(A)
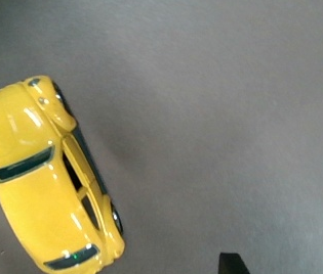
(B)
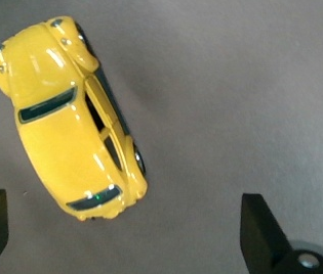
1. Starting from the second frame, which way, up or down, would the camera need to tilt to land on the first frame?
up
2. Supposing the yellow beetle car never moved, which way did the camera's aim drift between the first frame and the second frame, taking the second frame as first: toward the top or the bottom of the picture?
the top
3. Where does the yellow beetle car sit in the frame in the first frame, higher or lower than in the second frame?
lower
